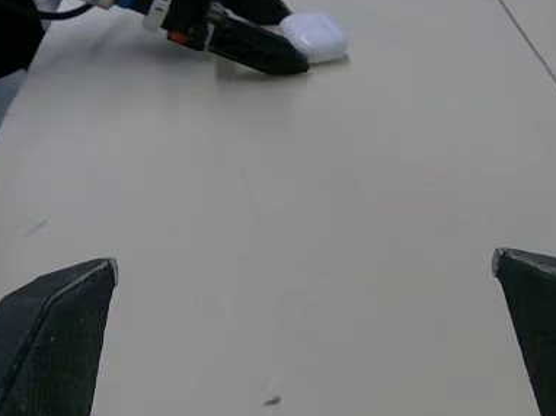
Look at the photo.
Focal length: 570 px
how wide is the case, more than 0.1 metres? no
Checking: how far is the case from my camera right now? 0.433 metres
